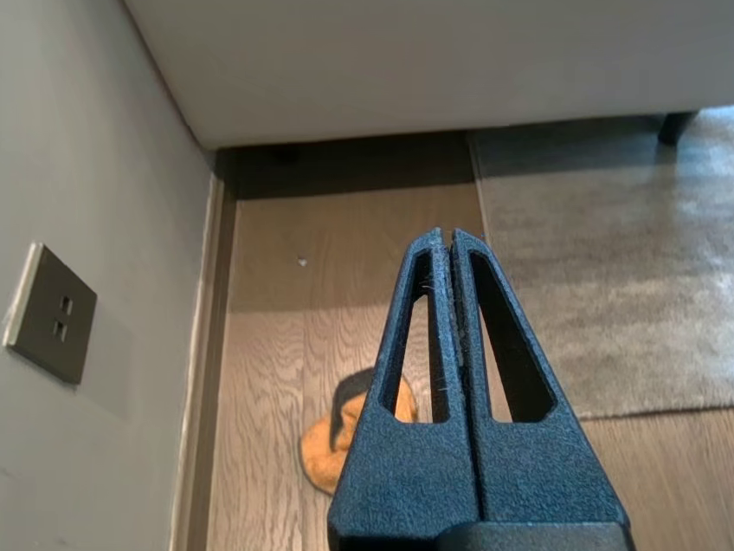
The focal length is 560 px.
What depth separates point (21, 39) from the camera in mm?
436

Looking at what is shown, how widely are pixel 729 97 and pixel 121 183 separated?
788 millimetres

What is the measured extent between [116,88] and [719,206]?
0.857m

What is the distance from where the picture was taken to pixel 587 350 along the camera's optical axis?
0.763m

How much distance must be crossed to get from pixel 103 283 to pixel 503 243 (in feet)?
1.831

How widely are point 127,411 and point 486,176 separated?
0.635 metres

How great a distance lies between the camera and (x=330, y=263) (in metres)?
0.877

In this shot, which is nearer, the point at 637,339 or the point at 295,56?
the point at 295,56

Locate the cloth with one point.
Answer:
[347,431]

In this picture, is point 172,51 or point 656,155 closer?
point 172,51

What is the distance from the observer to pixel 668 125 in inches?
35.95

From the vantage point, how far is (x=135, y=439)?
1.881 feet

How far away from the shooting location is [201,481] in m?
0.690

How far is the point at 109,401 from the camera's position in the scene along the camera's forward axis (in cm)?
52.7

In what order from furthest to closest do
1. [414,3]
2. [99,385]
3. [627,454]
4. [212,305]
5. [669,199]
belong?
[669,199] > [212,305] > [627,454] > [414,3] > [99,385]

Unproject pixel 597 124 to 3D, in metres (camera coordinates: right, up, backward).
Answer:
(0.400, 0.261, -0.959)

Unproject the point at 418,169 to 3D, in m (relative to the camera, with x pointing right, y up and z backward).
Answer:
(0.088, 0.177, -0.952)

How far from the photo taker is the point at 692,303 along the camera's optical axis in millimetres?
782
